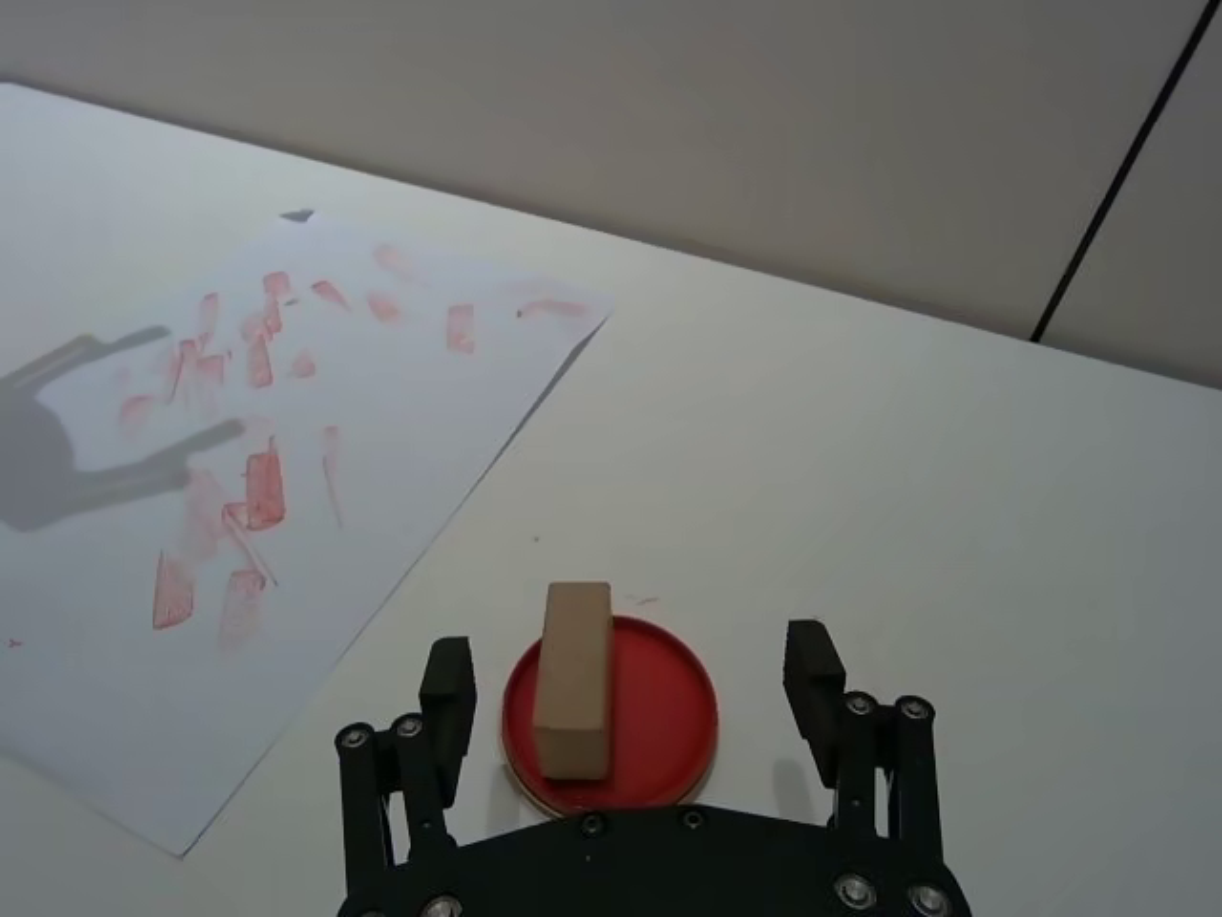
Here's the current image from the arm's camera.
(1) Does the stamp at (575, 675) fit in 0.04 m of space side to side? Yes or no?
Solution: yes
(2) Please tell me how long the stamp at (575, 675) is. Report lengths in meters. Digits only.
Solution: 0.057
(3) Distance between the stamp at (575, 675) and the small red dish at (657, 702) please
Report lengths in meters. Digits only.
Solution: 0.042
